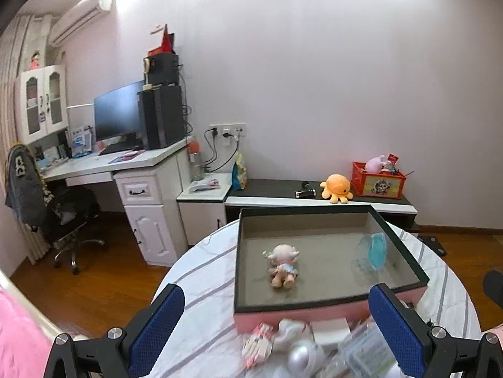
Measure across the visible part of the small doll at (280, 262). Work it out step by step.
Real size ≈ 7.0 cm
Opposite edges: (279, 288), (281, 244)
Size in the image = √((281 − 279)² + (288 − 244)²) = 44 px
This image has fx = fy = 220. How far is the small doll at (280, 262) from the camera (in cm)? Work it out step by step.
Depth = focal length × real size / size in the image = 220 × 7.0 / 44 = 35.0 cm
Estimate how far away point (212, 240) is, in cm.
43.7
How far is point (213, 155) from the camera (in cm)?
145.2
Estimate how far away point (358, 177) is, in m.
1.323
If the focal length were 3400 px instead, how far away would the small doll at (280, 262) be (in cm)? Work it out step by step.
Depth = focal length × real size / size in the image = 3400 × 7.0 / 44 = 540.9 cm
